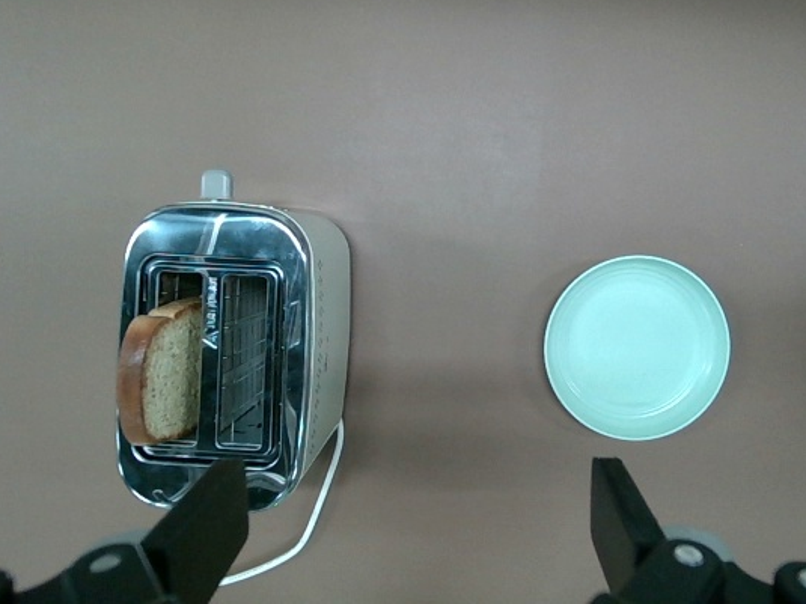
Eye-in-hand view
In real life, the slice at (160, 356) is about 4.0in long.
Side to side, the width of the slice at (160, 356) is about 2.5in.
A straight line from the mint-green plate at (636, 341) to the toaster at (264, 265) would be 15.7in long.
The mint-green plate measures 7.8in across.
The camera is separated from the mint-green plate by 25.0in.
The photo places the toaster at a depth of 18.1in.
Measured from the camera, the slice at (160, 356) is 17.0in away.
